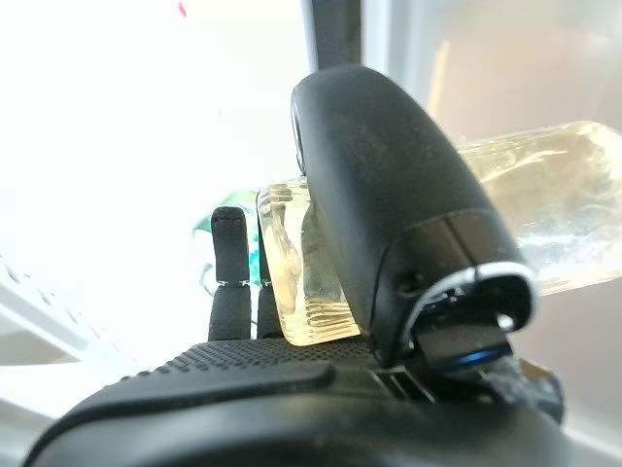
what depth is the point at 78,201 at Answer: Roughly 26.2 centimeters from the viewpoint.
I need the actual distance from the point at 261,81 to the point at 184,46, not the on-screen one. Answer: Close to 11.8 centimeters.
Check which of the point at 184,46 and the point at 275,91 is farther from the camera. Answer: I think the point at 275,91.
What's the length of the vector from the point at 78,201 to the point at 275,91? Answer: Somewhere around 27.1 centimeters.
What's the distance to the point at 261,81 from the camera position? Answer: 40.0 centimeters or so.
